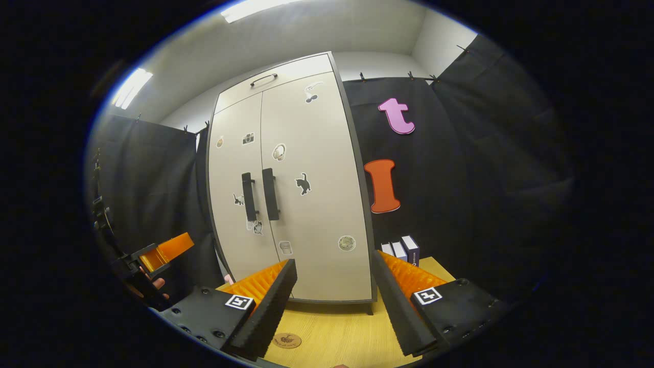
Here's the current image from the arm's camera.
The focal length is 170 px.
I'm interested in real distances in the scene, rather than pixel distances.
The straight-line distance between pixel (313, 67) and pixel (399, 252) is 75 cm.
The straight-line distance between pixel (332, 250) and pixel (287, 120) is 41 cm.
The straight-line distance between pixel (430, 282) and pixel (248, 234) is 48 cm.
